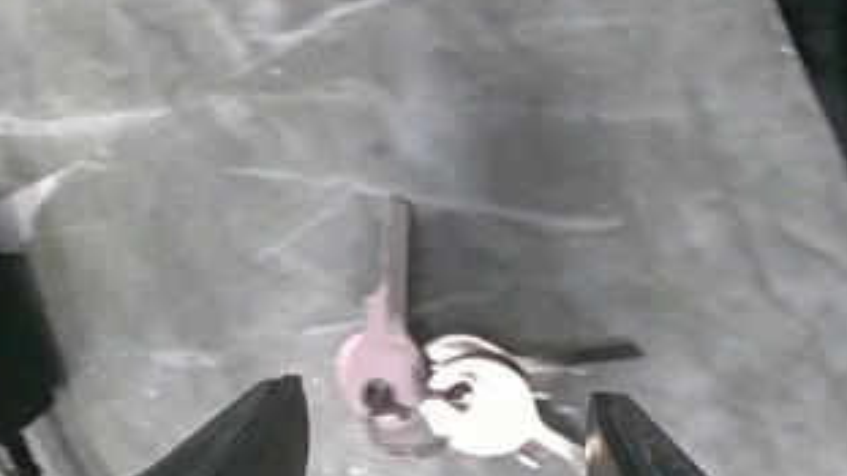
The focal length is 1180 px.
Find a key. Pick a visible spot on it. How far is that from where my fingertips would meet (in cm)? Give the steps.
Where the fingertips would meet: pixel (447, 415), depth ~ 14.9 cm
Key: pixel (477, 412), depth ~ 17.0 cm
Ahead = object depth - fingertip depth = 17.0 - 14.9 = 2.1 cm
Right of the fingertips ~ 0.4 cm
Down from the fingertips ~ 0.2 cm
Straight-line distance = sqrt(ahead**2 + right**2 + down**2) = sqrt(2.1**2 + 0.4**2 + 0.2**2) = 2.1 cm
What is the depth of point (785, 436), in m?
0.16
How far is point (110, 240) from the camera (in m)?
0.17
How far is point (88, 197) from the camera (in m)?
0.17
